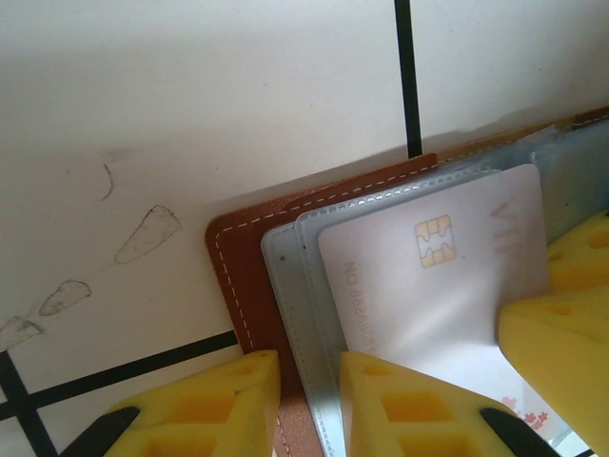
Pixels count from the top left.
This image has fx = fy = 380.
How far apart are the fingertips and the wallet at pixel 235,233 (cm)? 3.9
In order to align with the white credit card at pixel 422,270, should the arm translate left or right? right
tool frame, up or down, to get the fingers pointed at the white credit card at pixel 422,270 up
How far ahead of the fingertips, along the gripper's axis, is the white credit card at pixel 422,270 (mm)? 7
